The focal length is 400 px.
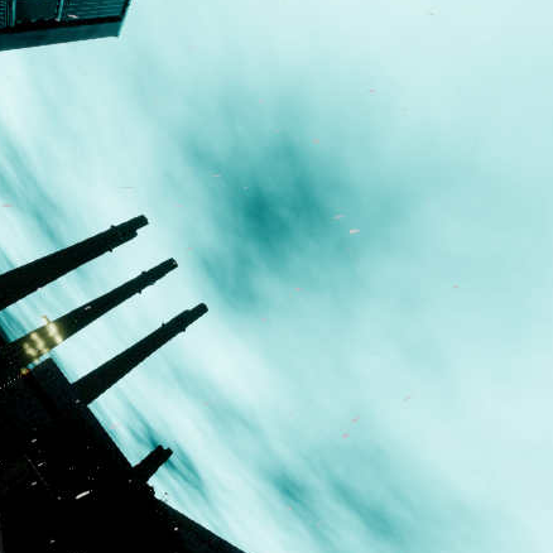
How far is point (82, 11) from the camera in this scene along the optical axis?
15.5 m

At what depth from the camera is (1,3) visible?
13400 mm

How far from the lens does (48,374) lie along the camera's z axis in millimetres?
52948

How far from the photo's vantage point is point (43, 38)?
15527 mm

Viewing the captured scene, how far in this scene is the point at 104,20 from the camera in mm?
16319

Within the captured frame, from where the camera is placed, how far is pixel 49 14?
15.0 meters
